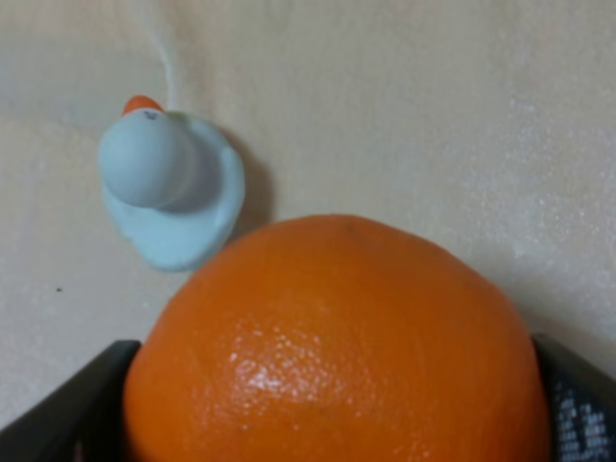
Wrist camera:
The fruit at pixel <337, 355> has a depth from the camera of 0.078 m.
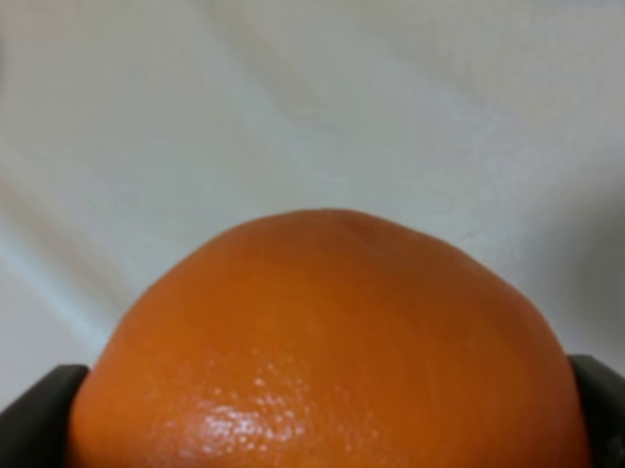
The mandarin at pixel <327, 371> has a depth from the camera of 0.079 m.
